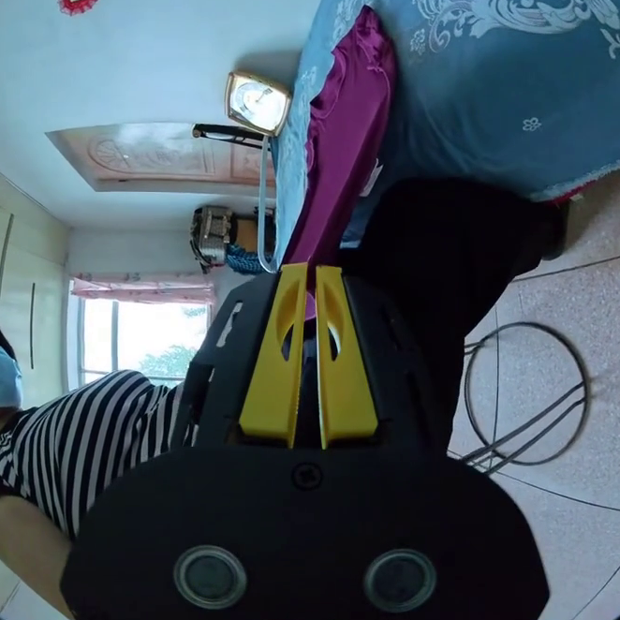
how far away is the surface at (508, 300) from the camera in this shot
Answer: About 713 mm
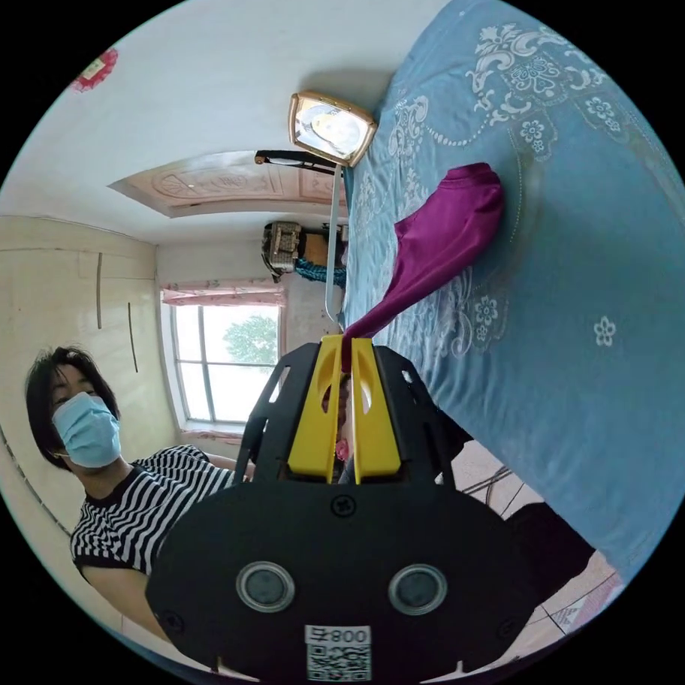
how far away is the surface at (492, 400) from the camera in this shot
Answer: About 230 mm
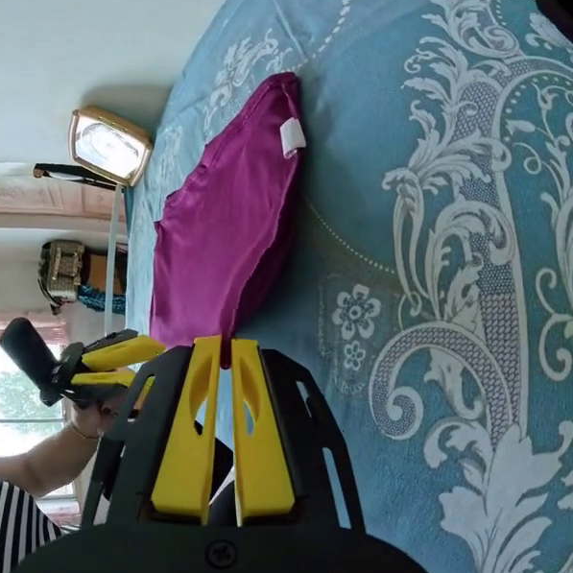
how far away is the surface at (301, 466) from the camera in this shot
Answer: About 62 mm
